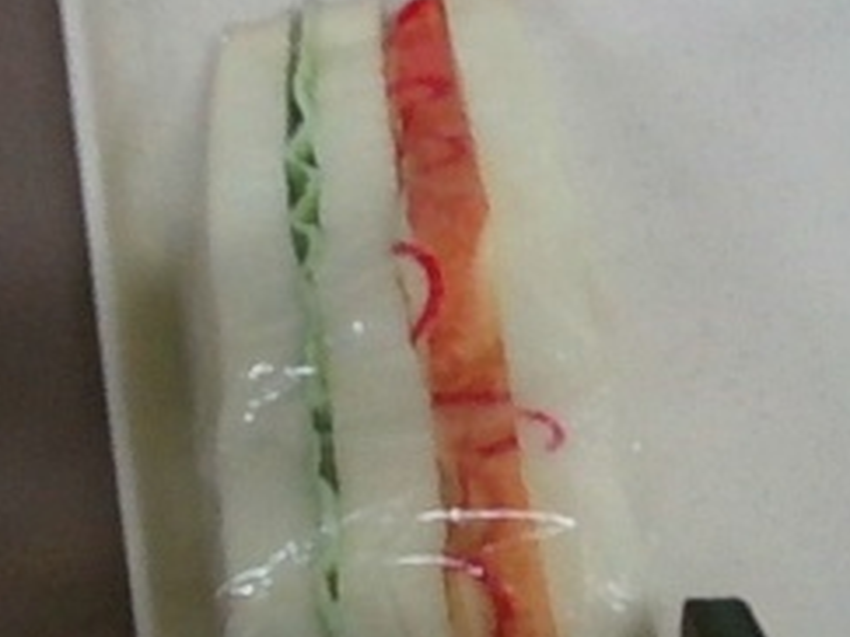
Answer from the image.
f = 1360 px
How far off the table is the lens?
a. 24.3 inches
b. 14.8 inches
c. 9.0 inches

c. 9.0 inches

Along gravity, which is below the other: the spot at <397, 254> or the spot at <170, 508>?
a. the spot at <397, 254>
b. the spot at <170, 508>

b. the spot at <170, 508>

